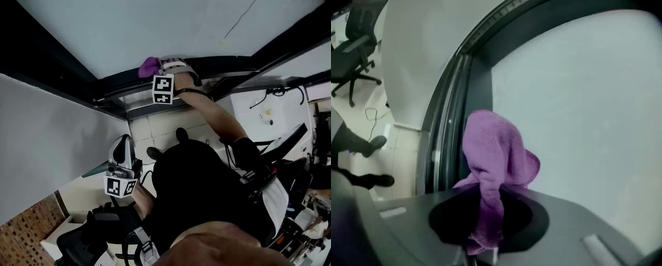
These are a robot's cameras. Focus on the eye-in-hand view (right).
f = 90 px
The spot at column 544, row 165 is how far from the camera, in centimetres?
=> Roughly 8.8 centimetres.
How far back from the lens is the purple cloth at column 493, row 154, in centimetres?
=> Roughly 9.4 centimetres.
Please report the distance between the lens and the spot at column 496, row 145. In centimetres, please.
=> Roughly 9.7 centimetres.
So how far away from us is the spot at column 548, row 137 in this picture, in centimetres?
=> Roughly 9.3 centimetres.
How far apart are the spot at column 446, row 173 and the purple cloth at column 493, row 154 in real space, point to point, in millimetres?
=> Roughly 53 millimetres.
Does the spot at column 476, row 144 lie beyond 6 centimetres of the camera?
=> Yep.
